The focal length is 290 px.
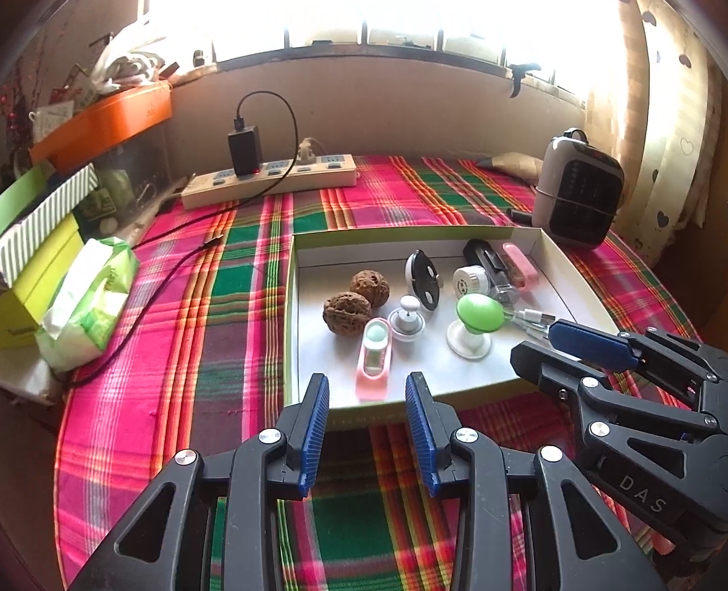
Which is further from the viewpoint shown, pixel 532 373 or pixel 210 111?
pixel 210 111

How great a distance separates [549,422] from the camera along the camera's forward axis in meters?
0.145

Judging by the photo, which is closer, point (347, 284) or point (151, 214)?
point (347, 284)

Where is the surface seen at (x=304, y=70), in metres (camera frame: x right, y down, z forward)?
(-0.104, -0.394, 0.378)

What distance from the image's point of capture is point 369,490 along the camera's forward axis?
0.405 feet

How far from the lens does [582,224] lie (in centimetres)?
25.9

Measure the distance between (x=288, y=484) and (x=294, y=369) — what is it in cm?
10.1

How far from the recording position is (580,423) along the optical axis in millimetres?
71

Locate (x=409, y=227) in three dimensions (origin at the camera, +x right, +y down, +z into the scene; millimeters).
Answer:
(37, -55, 227)

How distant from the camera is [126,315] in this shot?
0.650 feet

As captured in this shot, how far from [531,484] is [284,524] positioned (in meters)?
0.120

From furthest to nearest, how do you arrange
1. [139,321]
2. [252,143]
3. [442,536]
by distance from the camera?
[252,143] → [139,321] → [442,536]

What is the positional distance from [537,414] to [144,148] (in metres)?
0.610

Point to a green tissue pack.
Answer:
(87,303)

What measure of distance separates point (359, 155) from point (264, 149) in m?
0.179

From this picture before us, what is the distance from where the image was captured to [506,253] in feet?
0.742

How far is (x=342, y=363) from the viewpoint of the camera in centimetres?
17.7

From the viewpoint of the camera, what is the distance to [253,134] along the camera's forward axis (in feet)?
1.034
